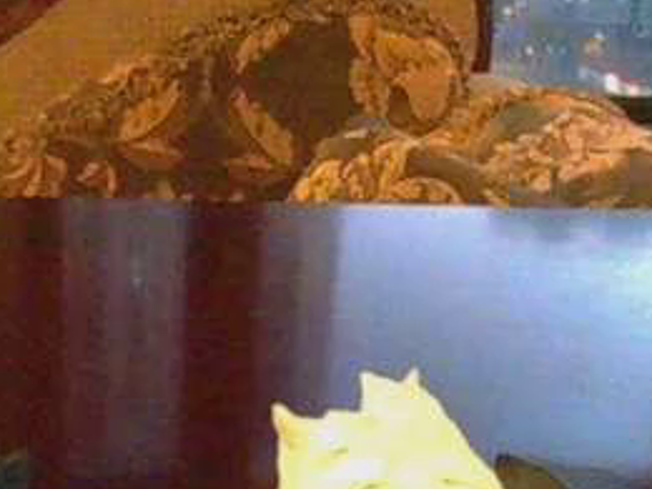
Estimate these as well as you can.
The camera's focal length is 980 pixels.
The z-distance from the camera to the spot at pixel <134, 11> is 5 feet.
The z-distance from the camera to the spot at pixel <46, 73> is 5 feet.
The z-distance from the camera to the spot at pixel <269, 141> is 4 feet.
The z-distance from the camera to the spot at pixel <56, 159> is 4 feet.
